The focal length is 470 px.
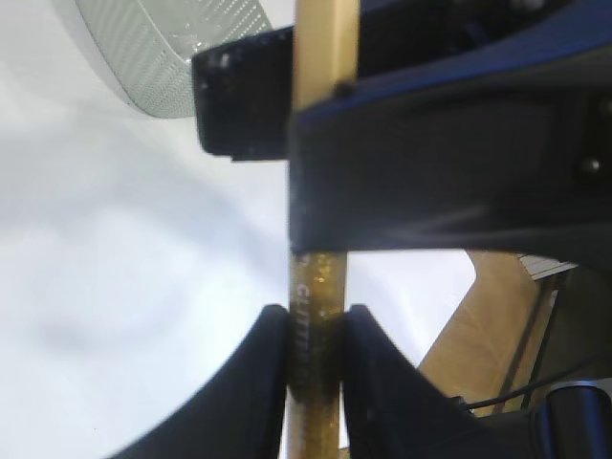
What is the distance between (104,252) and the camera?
0.362 meters

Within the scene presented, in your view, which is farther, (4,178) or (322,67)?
(4,178)

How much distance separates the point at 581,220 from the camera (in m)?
0.079

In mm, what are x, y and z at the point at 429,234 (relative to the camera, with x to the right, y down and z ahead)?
(23, 4, 86)

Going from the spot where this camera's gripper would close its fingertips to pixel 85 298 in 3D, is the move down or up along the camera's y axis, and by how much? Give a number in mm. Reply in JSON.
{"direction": "down", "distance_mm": 29}

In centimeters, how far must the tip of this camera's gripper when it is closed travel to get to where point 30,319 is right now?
26.7

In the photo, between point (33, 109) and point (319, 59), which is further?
point (33, 109)

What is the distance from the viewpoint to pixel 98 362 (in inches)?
12.93

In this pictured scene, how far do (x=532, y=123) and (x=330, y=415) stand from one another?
0.252ft

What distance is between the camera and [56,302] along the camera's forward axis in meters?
0.327

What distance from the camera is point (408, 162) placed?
81 millimetres

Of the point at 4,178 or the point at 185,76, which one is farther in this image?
the point at 185,76

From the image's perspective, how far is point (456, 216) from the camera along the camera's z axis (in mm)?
83

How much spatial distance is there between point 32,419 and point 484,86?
1.072ft

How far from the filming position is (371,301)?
21.73 inches

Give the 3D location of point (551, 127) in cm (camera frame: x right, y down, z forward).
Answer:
(3.9, -1.4, 7.5)

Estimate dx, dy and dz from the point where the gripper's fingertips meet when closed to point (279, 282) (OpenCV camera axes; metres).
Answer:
(-0.028, 0.036, 0.345)

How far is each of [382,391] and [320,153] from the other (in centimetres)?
4.2

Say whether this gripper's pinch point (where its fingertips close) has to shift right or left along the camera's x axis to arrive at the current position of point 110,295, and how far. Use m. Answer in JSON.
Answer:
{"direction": "left", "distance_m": 0.147}

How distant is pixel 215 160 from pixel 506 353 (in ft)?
7.536

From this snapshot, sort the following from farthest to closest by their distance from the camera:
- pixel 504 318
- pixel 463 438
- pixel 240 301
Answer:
pixel 504 318
pixel 240 301
pixel 463 438

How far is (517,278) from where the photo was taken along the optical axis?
2.812m

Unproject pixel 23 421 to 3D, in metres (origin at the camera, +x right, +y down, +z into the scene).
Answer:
(-0.171, 0.126, 0.288)

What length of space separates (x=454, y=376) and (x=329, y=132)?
2131 mm

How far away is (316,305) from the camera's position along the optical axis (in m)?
0.101

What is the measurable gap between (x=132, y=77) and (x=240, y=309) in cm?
22.8

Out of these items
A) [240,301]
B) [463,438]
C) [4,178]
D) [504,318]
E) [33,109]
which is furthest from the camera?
[504,318]
